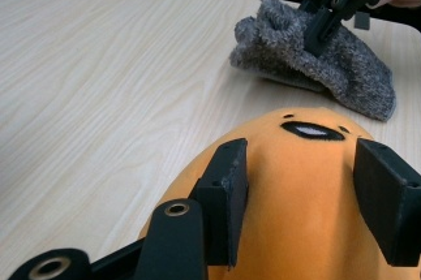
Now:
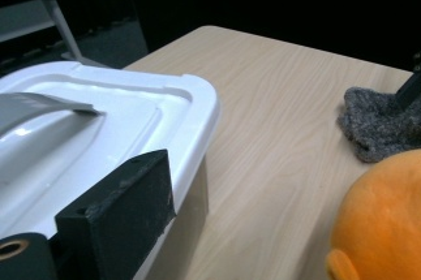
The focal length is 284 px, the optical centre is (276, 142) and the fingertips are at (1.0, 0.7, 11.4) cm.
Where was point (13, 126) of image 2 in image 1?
out of view
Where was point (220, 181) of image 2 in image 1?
[20, 191]
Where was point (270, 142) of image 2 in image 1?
[114, 119]
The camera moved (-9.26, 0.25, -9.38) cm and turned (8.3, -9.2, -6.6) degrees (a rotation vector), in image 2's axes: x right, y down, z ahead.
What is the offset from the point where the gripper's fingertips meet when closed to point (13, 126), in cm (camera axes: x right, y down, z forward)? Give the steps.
Match in image 1: out of view, so can't triangulate
Estimated depth ≈ 13.9 cm
Right of the camera = (x - centre x) × depth / focal length = (13 - 276) × 13.9 / 284 = -12.9 cm
Down from the camera = (y - centre y) × depth / focal length = (126 - 142) × 13.9 / 284 = -0.8 cm
Offset = (right, down, depth) - fingertips = (-12.9, -0.8, 13.9) - (1.0, 0.7, 11.4) = (-13.9, -1.5, 2.5) cm
If I closed now, would that point be between the fingertips? no
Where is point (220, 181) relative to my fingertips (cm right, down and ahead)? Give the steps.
Match in image 1: (20, 191)
Lens distortion: small
With the camera's turn undone = (20, 191) rotated by (-8.3, 9.2, 6.6) degrees = (82, 201)
Shift in x = 82 - 220 = -138 px
Pixels from centre = 82 - 276 = -194 px
Depth = (focal length × move right - pixels from centre × move ahead) / shift = (284 × (-9.26) - (-194) × (-9.38)) / (-138) = (-2629.84 - 1819.72) / (-138) = -4449.56 / (-138) = 32.2 cm
Right of the camera = (x - centre x) × depth / focal length = (220 - 276) × 32.2 / 284 = -6.3 cm
Down from the camera = (y - centre y) × depth / focal length = (181 - 142) × 32.2 / 284 = 4.4 cm
Offset = (right, down, depth) - fingertips = (-6.3, 4.4, 32.2) - (1.0, 0.7, 11.4) = (-7.3, 3.7, 20.8) cm
If I closed now, would that point be between the fingertips? no
